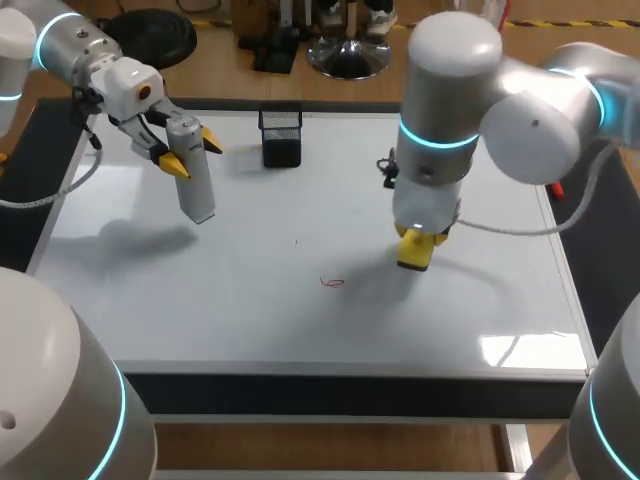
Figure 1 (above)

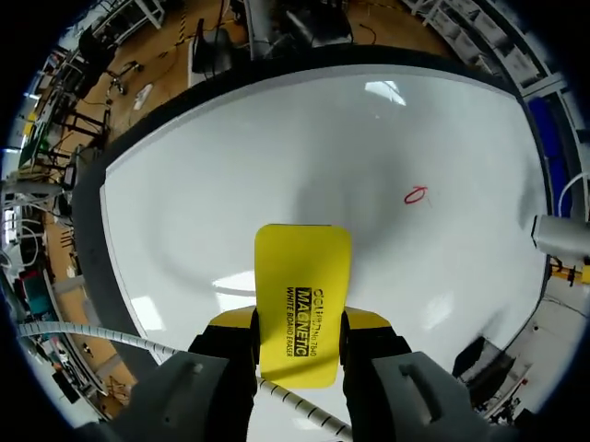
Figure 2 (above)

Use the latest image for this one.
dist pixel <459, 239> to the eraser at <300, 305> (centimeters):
20.5
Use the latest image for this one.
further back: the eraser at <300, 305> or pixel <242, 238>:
pixel <242, 238>
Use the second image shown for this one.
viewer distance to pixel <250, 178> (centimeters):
16.8
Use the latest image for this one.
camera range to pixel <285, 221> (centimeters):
17.0
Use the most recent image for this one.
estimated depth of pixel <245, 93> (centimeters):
16.3
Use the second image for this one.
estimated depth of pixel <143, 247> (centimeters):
17.1
